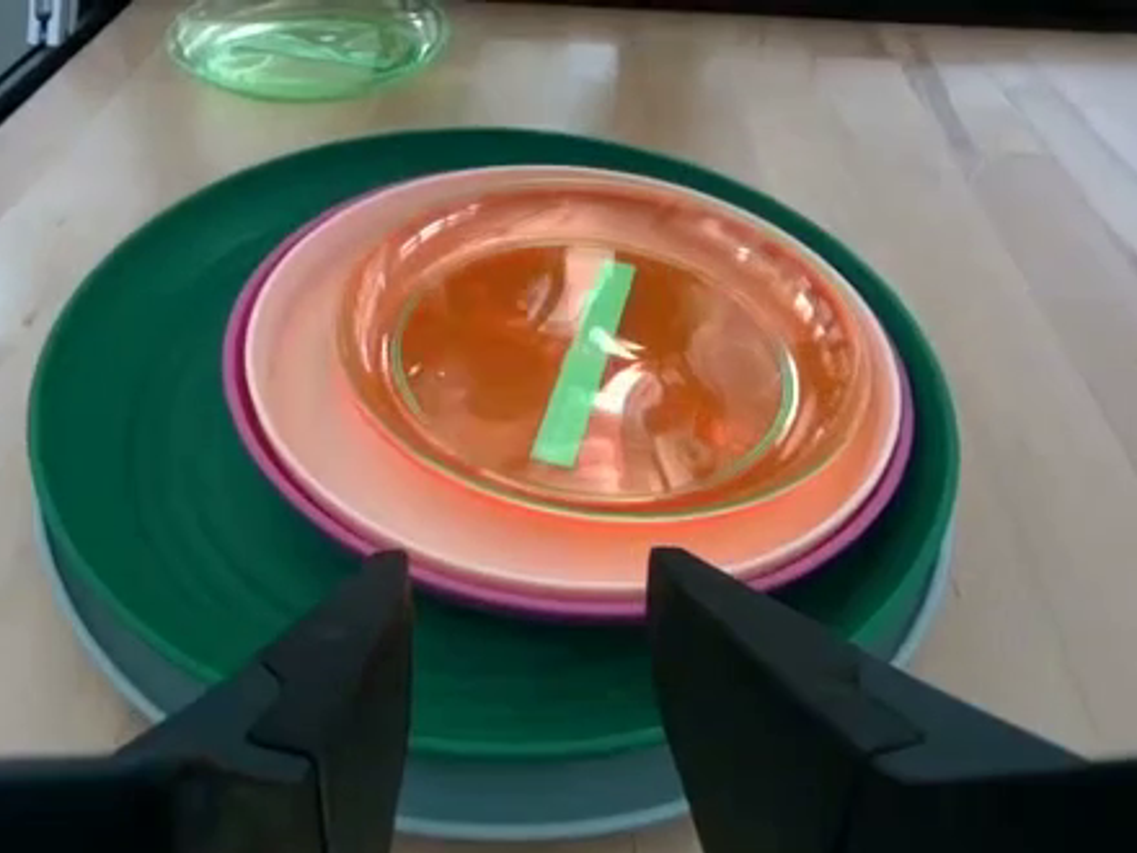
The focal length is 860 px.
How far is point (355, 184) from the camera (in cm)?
30.9
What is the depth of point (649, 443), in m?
0.233
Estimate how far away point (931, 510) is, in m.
0.205
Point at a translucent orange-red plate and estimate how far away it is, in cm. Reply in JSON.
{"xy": [600, 363], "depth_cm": 25.4}
